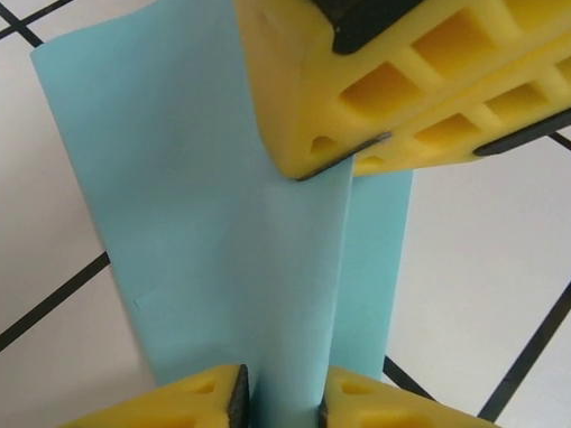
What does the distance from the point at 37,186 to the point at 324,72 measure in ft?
0.36

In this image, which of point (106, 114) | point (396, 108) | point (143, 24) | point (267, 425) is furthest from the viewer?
point (143, 24)

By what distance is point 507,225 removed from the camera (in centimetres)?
13.5

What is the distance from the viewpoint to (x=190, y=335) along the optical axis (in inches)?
4.47

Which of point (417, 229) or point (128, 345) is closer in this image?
point (128, 345)

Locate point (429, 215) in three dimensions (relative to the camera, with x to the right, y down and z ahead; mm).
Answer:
(43, 1, 135)

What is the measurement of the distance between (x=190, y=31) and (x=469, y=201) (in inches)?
4.55

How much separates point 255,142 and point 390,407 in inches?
3.70

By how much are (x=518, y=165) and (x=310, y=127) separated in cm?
10.4

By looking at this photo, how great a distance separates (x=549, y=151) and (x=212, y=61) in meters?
0.12

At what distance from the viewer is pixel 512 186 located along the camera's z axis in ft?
0.46

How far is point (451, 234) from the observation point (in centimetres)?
13.2

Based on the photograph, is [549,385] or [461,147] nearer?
[461,147]

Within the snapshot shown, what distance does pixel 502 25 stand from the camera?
5.4cm

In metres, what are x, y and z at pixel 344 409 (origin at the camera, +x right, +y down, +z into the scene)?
(0.010, 0.032, 0.071)

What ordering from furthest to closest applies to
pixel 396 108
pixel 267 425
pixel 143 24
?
pixel 143 24 > pixel 267 425 > pixel 396 108

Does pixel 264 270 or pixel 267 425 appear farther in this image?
pixel 264 270

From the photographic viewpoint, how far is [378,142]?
0.08m

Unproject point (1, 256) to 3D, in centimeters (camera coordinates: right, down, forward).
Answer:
(-8.0, 1.2, 12.1)

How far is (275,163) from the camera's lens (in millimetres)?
87

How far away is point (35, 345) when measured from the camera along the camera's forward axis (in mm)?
111

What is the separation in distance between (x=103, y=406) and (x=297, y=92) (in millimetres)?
90

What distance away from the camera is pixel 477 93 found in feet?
0.23
